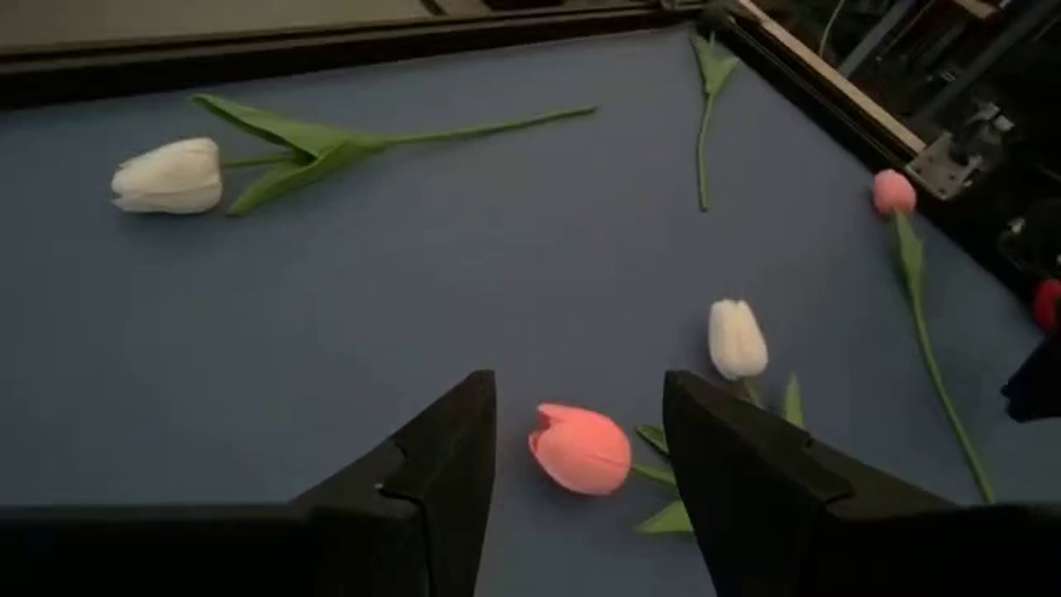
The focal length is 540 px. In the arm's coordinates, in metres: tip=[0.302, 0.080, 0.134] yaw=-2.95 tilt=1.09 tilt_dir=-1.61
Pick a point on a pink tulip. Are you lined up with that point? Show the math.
Pink tulip: pixel (579, 448)
Going straight down, the gripper lands at: (420, 557)
Offset right in the picture ≈ 0.054 m
Offset up in the picture ≈ 0.041 m
Picture right, in the arm's axes = (cos(yaw), sin(yaw)) = (cos(-2.95), sin(-2.95)) = (-0.982, -0.190)
Picture up, in the arm's axes = (-sin(yaw), cos(yaw)) = (0.190, -0.982)
Move = offset right × picture right + offset up × picture up = 0.054 × (-0.982, -0.190) + 0.041 × (0.190, -0.982) = (-0.045, -0.051) m
New position = tip + move = (0.302, 0.080) + (-0.045, -0.051) = (0.257, 0.029) m
Length of the move = √((-0.045)² + (-0.051)²) = 0.068 m
Lined up (within 0.02 m)? 0.068 ≥ 0.02, so no
